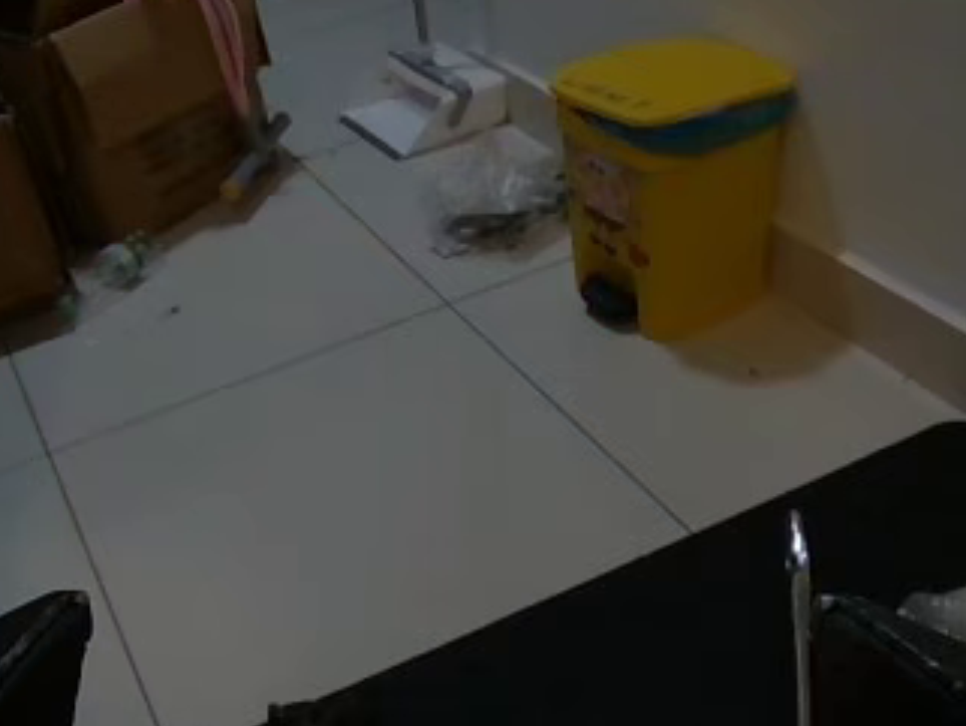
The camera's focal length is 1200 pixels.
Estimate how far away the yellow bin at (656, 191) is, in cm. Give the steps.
Actual span ≈ 22.3 cm
Edges: (571, 201), (774, 178)
Span in the image = √((774 - 571)² + (201 - 178)²) = 204 px
Distance = focal length × actual span / span in the image = 1200 × 22.3 / 204 = 131.2 cm
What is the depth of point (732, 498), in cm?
116.9
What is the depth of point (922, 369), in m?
1.242
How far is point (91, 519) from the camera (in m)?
1.295
